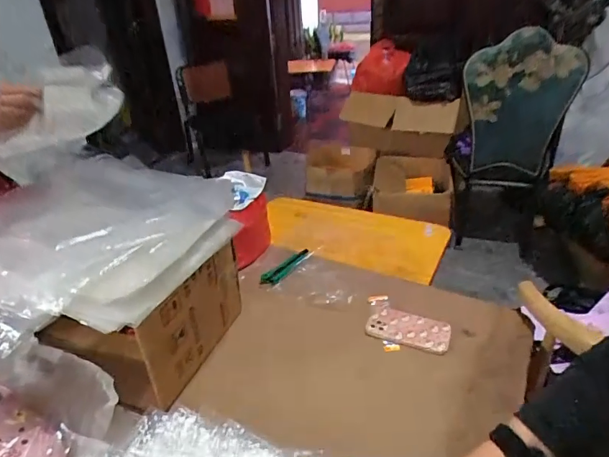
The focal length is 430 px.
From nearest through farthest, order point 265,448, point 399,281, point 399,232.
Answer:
point 265,448, point 399,281, point 399,232

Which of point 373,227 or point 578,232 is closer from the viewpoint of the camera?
point 373,227

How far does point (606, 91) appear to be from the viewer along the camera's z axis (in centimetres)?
200.6

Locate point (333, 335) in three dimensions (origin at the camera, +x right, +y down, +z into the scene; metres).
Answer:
(0.062, 0.231, 0.923)

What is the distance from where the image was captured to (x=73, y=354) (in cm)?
79.0

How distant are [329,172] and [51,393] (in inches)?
57.81

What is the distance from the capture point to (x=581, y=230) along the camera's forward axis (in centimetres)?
151.8

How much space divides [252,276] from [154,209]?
0.36 m

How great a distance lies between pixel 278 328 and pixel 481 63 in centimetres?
123.6

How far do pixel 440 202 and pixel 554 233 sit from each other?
496 millimetres

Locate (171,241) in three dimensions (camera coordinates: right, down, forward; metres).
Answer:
(-0.208, 0.020, 0.668)

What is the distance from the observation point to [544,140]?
1.69 metres

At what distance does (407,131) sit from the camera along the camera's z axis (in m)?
2.16

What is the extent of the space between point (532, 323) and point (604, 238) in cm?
89.6

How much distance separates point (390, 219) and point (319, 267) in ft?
0.97

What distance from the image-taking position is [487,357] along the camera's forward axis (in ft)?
2.54

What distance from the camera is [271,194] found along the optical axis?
203.1 centimetres

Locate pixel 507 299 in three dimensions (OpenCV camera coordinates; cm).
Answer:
(89.8, 31.5, 189.7)

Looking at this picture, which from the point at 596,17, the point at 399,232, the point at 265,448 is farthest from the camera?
the point at 596,17

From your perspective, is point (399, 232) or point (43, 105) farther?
point (399, 232)

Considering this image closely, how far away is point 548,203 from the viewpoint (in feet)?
5.96

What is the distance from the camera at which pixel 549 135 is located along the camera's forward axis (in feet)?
5.45
